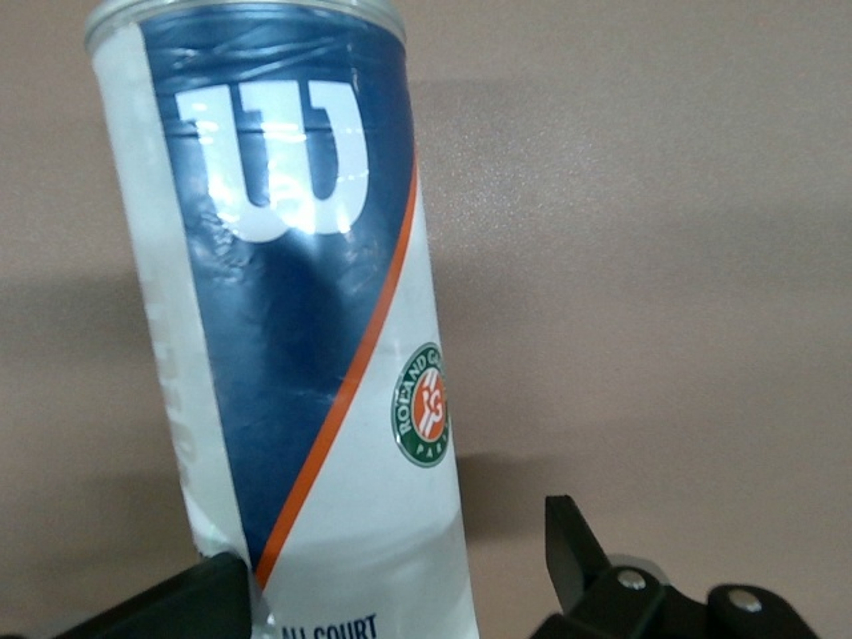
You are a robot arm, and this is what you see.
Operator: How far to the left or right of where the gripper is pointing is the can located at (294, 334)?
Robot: left by 1.8 cm
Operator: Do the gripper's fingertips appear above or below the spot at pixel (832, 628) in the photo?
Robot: above
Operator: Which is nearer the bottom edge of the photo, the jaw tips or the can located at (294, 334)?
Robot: the jaw tips
